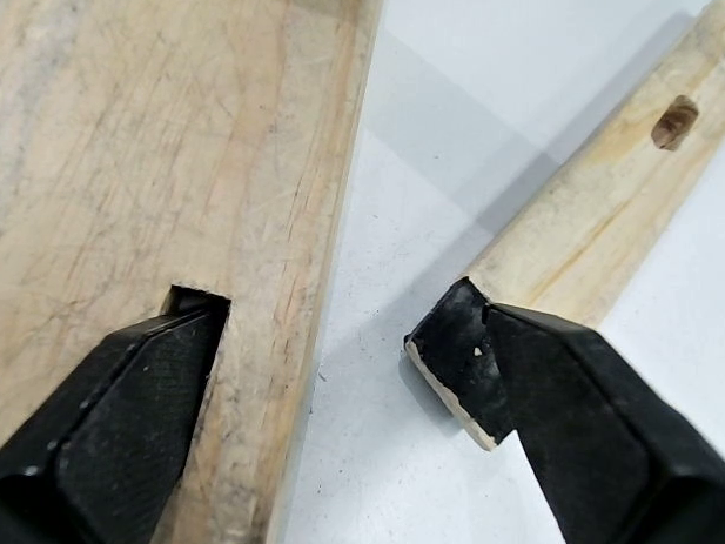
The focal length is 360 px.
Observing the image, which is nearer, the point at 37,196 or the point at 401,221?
the point at 37,196

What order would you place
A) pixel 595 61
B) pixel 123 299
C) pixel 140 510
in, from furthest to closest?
1. pixel 595 61
2. pixel 123 299
3. pixel 140 510

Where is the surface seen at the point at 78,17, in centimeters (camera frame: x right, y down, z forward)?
(-8.7, -7.8, 11.0)

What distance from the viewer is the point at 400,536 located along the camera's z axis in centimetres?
10.2

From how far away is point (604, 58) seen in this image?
0.559ft

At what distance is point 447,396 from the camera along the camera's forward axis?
10.5 centimetres

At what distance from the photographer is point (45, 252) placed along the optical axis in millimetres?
90

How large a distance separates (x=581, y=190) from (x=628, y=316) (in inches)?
2.02

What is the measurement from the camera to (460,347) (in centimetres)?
10.7

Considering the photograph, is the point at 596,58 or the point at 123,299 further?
the point at 596,58

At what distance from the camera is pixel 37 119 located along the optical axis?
0.329 feet

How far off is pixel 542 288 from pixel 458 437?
5.4 centimetres

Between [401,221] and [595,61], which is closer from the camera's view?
[401,221]

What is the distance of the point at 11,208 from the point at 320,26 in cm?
10.3

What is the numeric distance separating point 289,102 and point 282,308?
0.062 metres

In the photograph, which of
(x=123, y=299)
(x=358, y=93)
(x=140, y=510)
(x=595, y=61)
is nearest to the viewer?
(x=140, y=510)

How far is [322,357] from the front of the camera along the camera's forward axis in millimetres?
113

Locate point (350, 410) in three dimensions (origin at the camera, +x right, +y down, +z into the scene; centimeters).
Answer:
(-0.4, 4.4, 11.0)

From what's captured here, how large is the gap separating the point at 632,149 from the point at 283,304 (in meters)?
0.135

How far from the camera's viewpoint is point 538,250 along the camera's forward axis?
0.385ft

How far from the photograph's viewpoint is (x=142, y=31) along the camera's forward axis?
11.2cm

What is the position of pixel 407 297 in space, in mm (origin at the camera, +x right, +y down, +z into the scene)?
(16, 9, 125)
